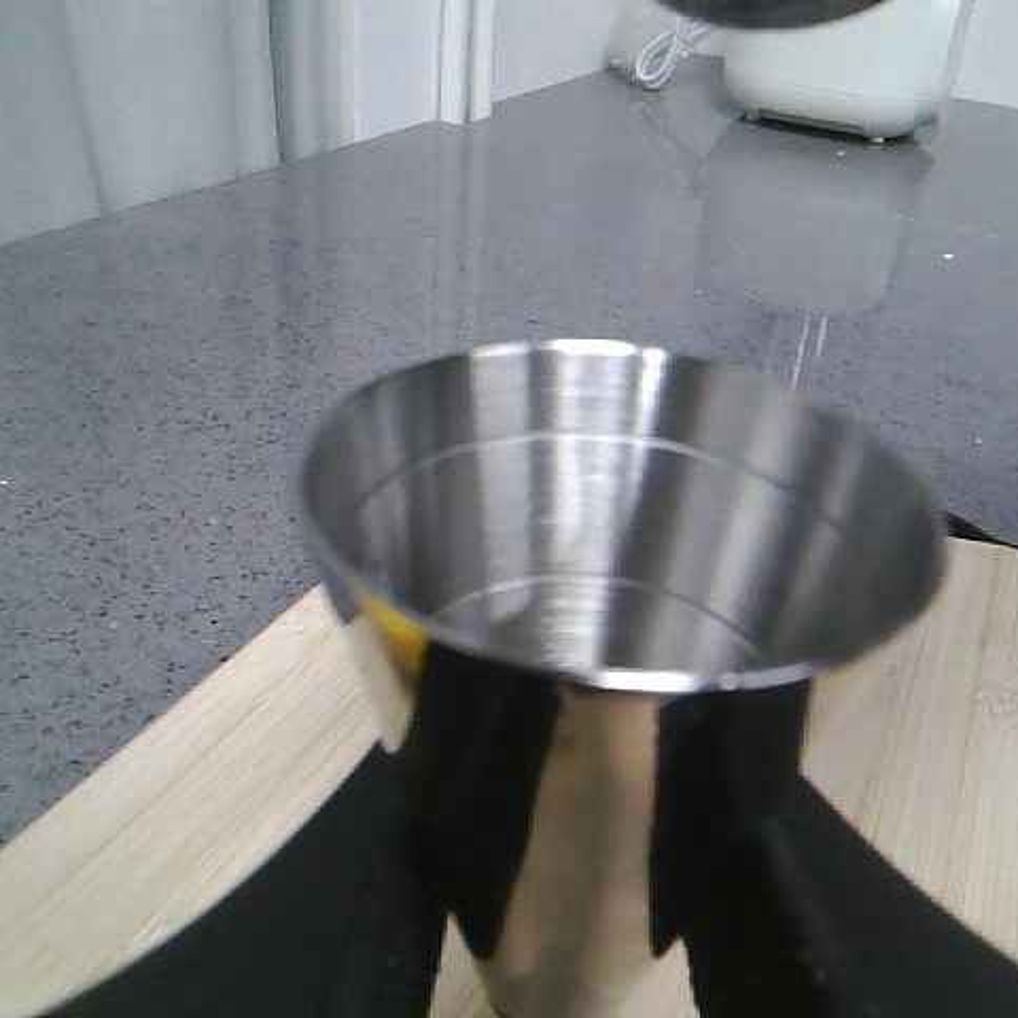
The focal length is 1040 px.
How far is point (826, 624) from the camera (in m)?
0.086
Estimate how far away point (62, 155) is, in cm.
56.6
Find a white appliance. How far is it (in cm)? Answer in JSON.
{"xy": [874, 73], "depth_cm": 92.1}
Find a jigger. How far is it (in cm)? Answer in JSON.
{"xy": [605, 546], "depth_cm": 10.0}
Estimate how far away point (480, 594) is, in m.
0.099
